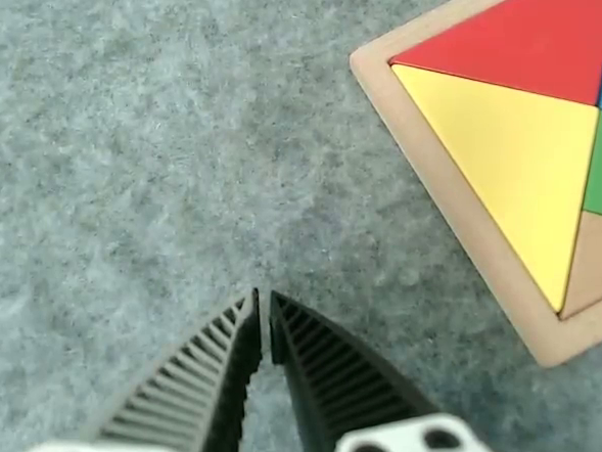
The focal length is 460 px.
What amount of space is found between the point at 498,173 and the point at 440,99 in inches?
1.19

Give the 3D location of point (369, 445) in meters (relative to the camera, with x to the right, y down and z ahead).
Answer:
(0.010, 0.033, 0.070)

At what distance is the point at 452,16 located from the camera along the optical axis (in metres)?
0.156

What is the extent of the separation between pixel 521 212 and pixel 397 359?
5.9 centimetres

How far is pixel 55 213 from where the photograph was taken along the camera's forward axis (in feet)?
0.535

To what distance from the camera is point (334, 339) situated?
103 mm

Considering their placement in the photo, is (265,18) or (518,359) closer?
(518,359)

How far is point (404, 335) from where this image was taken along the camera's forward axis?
14.2 centimetres

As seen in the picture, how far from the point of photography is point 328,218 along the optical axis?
0.503ft

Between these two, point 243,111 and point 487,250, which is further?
point 243,111

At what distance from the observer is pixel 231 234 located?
155mm

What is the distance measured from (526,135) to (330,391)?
0.343 feet

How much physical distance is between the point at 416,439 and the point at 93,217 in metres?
0.132

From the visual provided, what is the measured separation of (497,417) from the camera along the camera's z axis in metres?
0.134

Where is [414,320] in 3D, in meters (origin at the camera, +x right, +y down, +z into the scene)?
(0.035, 0.029, 0.143)

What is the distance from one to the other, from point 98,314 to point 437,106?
130 mm

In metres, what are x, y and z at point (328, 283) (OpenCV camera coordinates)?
(0.009, 0.019, 0.148)

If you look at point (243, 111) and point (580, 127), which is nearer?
point (580, 127)

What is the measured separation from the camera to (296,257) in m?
0.151

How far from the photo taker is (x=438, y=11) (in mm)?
157

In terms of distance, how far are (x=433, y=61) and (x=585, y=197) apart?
6.4 centimetres
